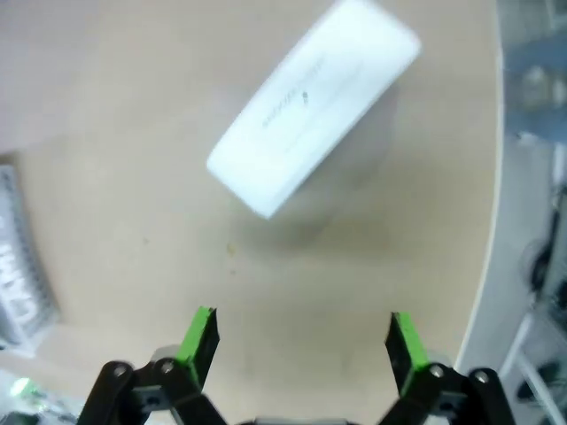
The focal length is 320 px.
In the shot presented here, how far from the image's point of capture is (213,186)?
0.242 m

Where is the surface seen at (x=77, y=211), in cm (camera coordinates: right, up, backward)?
(-19.8, 0.7, -26.3)

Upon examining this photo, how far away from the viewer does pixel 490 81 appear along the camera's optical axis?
0.196 metres

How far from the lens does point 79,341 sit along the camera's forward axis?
12.65 inches

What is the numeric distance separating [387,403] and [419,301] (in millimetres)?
140

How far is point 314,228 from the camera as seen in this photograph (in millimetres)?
245

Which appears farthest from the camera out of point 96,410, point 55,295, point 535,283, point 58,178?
point 535,283

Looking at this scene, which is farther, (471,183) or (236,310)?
(236,310)

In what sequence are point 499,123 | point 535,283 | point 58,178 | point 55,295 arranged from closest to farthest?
point 499,123, point 58,178, point 55,295, point 535,283

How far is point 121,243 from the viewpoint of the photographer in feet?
0.877

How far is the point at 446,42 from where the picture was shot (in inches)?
7.58

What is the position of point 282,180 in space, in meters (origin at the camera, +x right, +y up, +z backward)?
(-0.001, 0.020, -0.166)

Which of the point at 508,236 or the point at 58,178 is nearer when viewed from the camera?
the point at 58,178

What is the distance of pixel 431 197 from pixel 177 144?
0.200 m

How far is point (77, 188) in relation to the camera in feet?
0.838

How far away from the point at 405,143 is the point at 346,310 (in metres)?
0.146

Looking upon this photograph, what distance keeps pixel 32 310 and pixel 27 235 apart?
0.084 metres

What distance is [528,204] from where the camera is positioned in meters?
0.946

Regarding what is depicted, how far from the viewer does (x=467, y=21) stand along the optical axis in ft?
0.605

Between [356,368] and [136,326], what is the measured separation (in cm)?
22.8

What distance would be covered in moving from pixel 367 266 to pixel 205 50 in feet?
0.694

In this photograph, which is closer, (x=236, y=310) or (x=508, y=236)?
(x=236, y=310)

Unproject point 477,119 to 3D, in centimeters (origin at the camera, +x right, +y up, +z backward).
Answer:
(14.8, 7.6, -20.6)
